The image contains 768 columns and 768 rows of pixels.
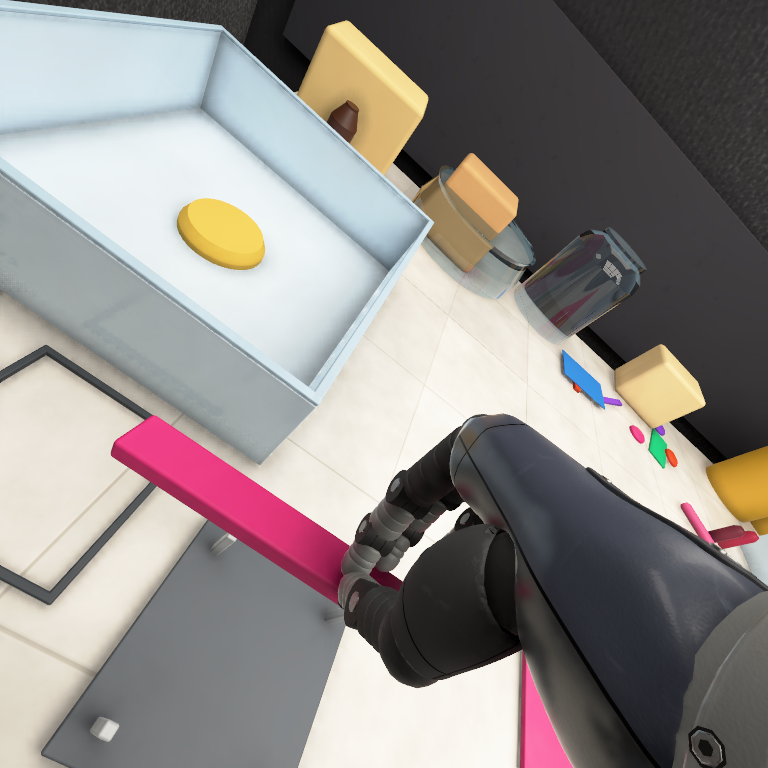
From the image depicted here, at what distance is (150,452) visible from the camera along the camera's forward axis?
17.1 cm

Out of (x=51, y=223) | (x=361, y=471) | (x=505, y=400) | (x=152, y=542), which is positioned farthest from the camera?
(x=505, y=400)

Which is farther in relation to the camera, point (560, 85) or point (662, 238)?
point (662, 238)

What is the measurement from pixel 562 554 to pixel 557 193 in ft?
5.624

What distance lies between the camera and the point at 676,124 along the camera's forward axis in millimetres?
1329

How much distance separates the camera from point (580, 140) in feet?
4.482

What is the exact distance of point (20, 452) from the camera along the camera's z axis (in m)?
0.376

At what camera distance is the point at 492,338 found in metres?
1.118

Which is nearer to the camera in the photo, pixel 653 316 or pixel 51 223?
pixel 51 223

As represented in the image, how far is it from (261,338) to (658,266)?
1616mm

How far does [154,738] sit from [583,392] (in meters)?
1.332

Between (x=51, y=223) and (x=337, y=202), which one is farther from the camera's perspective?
(x=337, y=202)

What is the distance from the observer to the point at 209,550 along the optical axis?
1.356ft

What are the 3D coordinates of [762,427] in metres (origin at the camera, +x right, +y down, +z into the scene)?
(1.756, 0.202, 1.816)

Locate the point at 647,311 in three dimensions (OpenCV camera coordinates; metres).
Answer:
(1.110, -0.305, 1.649)

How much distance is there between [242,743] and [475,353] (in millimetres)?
855

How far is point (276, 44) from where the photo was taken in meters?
1.518

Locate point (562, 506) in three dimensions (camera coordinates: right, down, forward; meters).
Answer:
(0.039, 0.026, 0.085)

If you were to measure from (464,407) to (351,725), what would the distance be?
22.71 inches

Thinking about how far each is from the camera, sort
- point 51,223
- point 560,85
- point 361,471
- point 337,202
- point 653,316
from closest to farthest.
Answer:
point 51,223 < point 361,471 < point 337,202 < point 560,85 < point 653,316

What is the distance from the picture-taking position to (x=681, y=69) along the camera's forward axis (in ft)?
4.093

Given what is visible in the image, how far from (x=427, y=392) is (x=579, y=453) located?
1.755 feet

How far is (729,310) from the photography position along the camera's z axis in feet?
5.110
